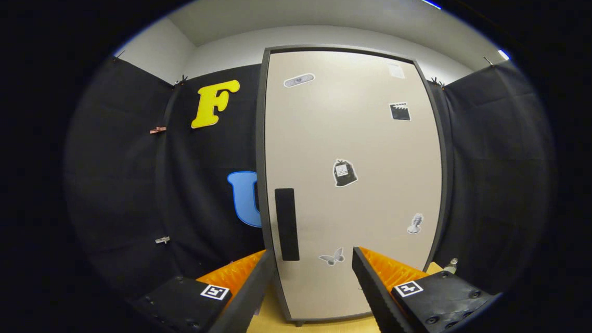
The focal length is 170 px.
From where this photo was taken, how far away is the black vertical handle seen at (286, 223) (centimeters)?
28.0 cm
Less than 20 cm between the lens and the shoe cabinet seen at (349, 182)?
No
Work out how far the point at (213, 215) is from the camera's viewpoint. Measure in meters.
0.733 m
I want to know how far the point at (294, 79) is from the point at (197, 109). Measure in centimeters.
77.7 cm
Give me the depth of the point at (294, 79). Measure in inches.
11.7 in
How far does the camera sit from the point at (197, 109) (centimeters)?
80.4 cm
